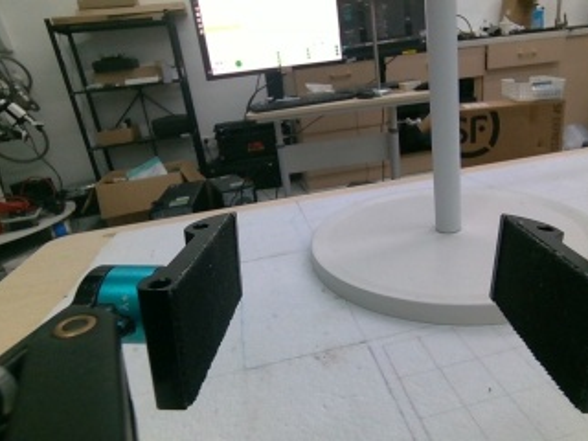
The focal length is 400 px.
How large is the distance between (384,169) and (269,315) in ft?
7.22

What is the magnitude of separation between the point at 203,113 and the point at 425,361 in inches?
120.28

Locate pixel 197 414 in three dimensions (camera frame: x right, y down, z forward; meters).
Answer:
(-0.042, 0.086, 0.180)

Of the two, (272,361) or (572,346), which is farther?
(272,361)

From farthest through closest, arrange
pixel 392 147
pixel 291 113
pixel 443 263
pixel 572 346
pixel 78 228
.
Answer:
pixel 78 228, pixel 392 147, pixel 291 113, pixel 443 263, pixel 572 346

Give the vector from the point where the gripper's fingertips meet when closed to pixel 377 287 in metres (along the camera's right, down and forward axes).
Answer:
(0.030, 0.032, 0.118)

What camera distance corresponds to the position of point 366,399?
0.17m

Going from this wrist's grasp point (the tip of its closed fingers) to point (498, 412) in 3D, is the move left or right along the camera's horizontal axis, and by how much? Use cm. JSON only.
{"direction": "right", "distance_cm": 6.2}

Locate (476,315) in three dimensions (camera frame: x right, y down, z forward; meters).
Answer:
(0.096, 0.050, 0.201)

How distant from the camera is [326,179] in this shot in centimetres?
264.3

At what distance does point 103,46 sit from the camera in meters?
2.87

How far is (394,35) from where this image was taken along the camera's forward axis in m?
1.82

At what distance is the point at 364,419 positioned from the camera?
0.16 m

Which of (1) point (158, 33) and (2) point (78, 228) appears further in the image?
(1) point (158, 33)

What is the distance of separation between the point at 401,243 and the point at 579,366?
21.5 centimetres

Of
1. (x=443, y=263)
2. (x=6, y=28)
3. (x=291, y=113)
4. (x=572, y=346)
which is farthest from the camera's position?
(x=6, y=28)

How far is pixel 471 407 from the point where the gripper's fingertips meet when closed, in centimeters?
9.8

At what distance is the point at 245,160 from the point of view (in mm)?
2661

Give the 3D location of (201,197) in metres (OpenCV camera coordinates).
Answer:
(-0.375, -0.094, 1.674)

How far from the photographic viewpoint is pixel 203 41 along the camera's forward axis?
1630 millimetres

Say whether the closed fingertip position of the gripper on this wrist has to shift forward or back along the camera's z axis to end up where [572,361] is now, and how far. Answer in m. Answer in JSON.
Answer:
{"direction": "back", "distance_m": 0.042}

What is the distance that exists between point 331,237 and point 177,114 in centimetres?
282.6

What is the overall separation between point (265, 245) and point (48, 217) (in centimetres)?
250.6

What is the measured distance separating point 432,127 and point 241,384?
199 mm

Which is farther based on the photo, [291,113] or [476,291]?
[291,113]

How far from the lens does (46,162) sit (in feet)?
9.75

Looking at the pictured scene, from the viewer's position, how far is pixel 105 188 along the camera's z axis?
231.6cm
